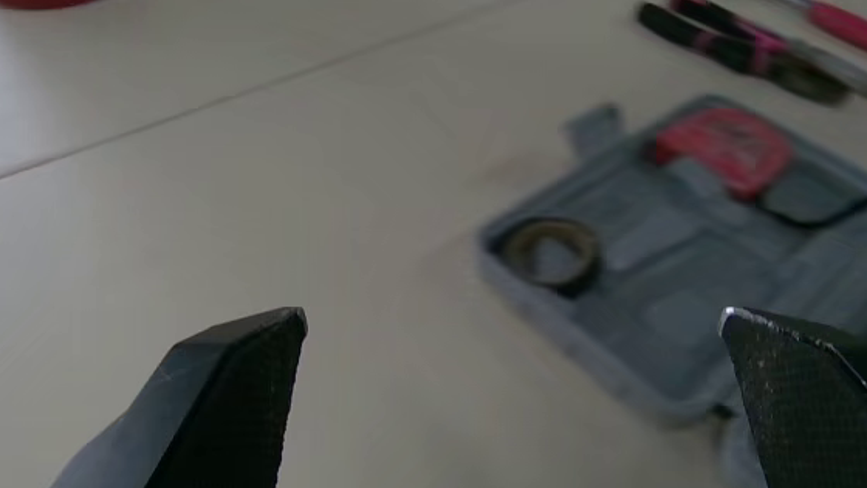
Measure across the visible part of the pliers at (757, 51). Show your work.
Actual size ≈ 15.2 cm
Endpoints: (645, 3), (850, 91)
Size in pixels = √((850 - 645)² + (91 - 3)²) = 223 px
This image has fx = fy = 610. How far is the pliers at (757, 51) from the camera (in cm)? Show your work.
Distance from the camera = focal length · actual size / size in pixels = 610 · 15.2 / 223 = 41.6 cm
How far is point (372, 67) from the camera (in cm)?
38.9
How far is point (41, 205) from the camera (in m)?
0.287
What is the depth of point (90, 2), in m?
0.429
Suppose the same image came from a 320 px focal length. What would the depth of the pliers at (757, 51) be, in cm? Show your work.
Distance from the camera = focal length · actual size / size in pixels = 320 · 15.2 / 223 = 21.8 cm
